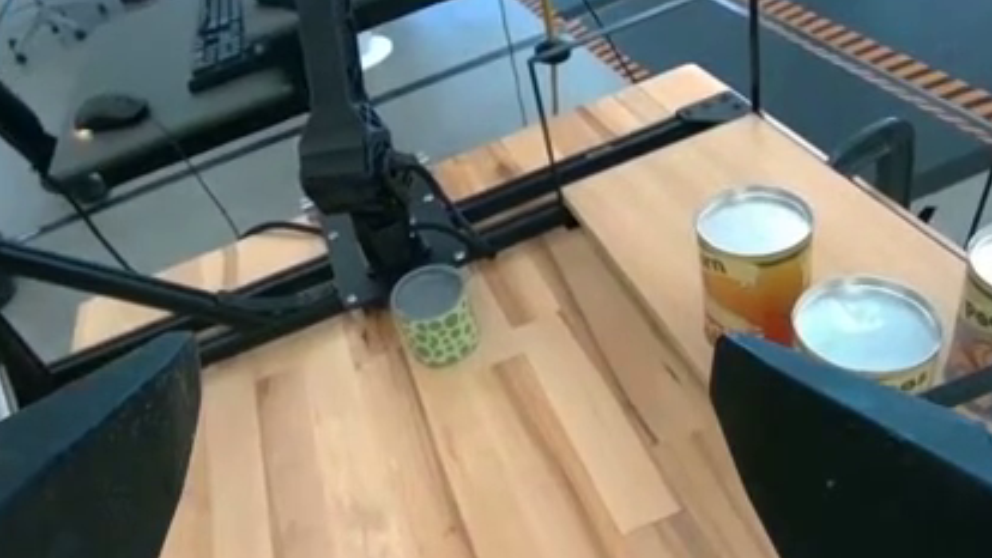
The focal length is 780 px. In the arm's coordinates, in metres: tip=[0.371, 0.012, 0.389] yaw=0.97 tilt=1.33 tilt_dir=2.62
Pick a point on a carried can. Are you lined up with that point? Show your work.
Carried can: at (866, 322)
Going straight down, the gripper lands: below the picture
Gap right in the picture ≈ 0.170 m
Gap up in the picture ≈ 0.223 m
Picture right, in the arm's axes = (cos(yaw), sin(yaw)) = (cos(0.97), sin(0.97)) = (0.565, 0.825)
Picture up, in the arm's axes = (-sin(yaw), cos(yaw)) = (-0.825, 0.565)
Move = gap right · picture right + gap up · picture up = 0.170 · (0.565, 0.825) + 0.223 · (-0.825, 0.565) = (-0.088, 0.266) m
New position = tip + move = (0.371, 0.012) + (-0.088, 0.266) = (0.283, 0.278) m
Length of the move = √((-0.088)² + 0.266²) = 0.280 m
Lined up (within 0.02 m)? 0.280 ≥ 0.02, so no
